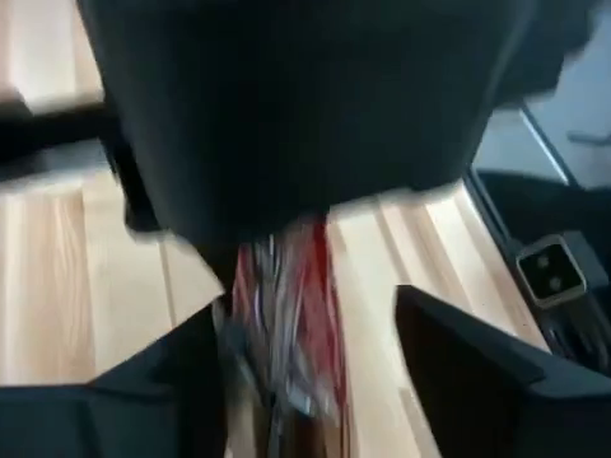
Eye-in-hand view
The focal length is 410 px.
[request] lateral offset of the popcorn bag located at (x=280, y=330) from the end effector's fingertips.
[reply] left 1 cm
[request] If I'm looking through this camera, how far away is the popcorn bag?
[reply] 10 cm
